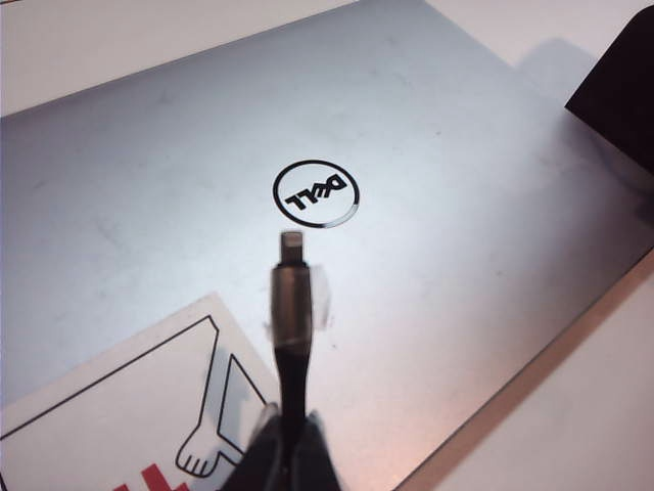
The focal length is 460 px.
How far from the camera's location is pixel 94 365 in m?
0.161

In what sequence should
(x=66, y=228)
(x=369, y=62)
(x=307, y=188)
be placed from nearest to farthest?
(x=66, y=228), (x=307, y=188), (x=369, y=62)

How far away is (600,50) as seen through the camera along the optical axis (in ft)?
1.150

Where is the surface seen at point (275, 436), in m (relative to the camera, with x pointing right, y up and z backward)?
(-0.011, -0.036, -0.087)

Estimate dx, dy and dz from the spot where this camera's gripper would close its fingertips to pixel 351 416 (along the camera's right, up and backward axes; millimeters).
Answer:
(15, -22, -68)

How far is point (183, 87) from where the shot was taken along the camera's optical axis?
0.241 m

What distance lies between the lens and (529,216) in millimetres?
224

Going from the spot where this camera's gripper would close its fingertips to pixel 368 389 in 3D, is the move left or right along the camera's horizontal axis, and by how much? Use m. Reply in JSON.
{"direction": "right", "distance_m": 0.021}

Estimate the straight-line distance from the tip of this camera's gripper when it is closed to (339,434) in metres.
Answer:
0.070

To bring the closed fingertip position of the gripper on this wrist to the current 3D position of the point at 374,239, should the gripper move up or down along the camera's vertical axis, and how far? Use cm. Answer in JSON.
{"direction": "up", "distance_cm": 4.1}

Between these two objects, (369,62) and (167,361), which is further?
(369,62)

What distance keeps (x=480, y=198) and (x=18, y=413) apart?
204 millimetres

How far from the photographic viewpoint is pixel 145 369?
6.39 inches

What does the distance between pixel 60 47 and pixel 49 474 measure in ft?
0.805

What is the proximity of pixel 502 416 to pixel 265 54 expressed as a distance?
221 mm

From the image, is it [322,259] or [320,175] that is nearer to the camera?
[322,259]

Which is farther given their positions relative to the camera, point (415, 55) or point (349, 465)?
point (415, 55)

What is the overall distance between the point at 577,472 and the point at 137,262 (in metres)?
0.190

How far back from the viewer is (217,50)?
0.260m

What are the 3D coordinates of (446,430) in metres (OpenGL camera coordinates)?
(0.039, -0.065, -0.165)

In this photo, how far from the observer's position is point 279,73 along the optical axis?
25.7cm

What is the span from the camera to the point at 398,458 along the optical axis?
0.517ft

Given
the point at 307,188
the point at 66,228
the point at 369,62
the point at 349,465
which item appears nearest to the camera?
the point at 349,465

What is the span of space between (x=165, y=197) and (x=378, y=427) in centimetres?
12.9

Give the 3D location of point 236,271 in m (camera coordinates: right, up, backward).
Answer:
(-0.040, -0.010, -0.188)

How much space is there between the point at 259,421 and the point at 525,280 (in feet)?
0.415

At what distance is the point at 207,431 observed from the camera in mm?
154
